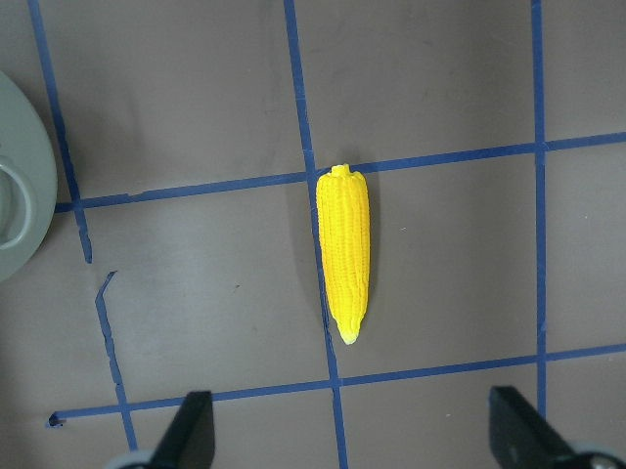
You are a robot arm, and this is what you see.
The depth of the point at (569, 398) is 52.7 cm.
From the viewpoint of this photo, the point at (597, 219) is 48.2 cm away.
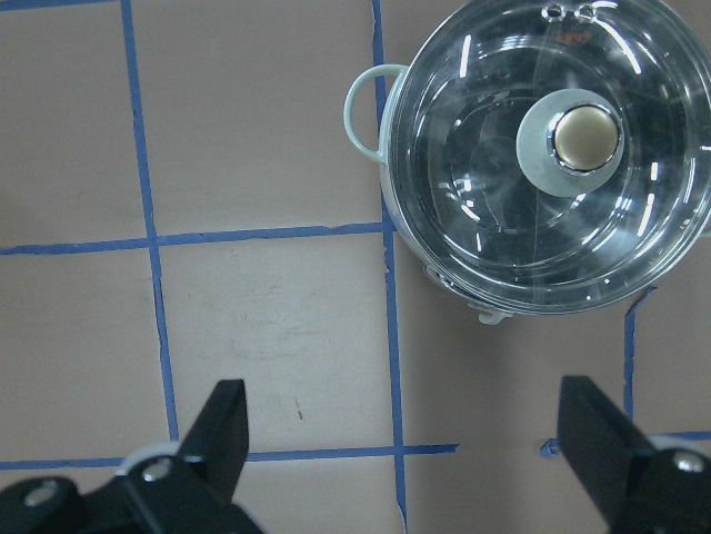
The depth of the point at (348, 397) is 54.5 cm.
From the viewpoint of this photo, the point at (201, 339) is 54.0 cm away.
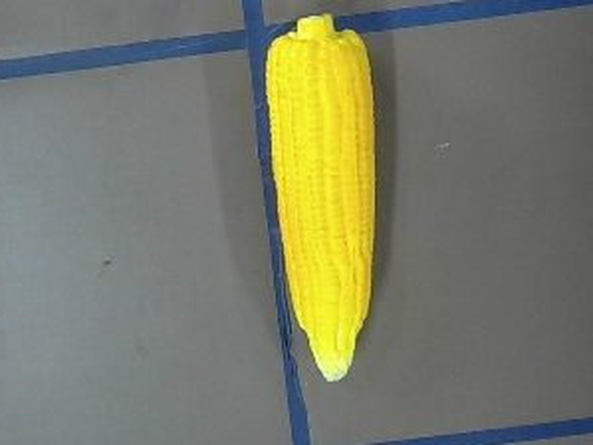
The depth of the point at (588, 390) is 52.5 cm.
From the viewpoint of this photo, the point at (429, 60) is 46.9 cm away.
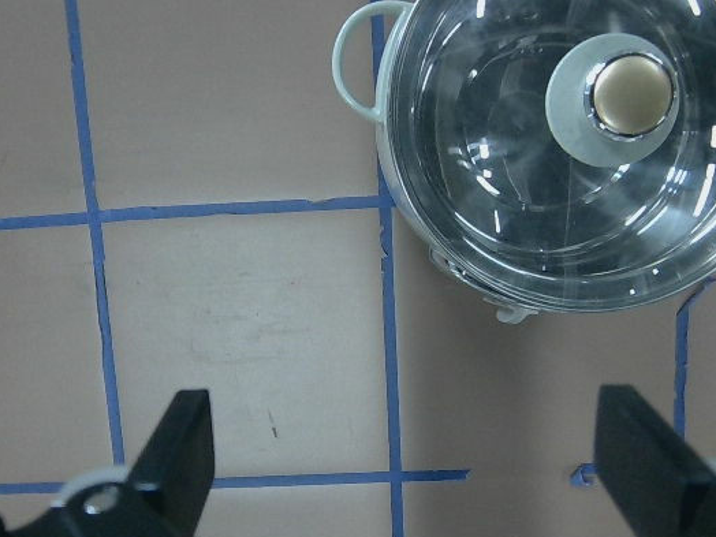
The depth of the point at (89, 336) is 54.1 cm.
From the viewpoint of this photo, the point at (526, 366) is 53.7 cm away.
